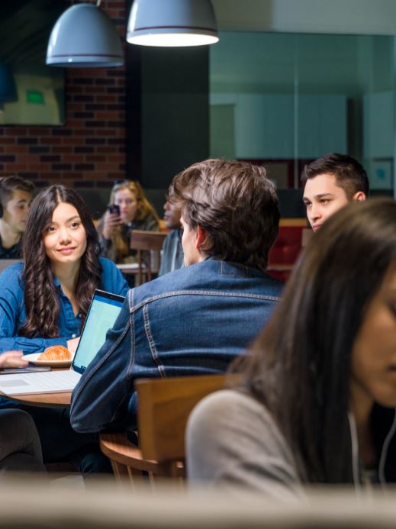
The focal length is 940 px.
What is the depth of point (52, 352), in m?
2.818
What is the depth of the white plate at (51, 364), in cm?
274.4
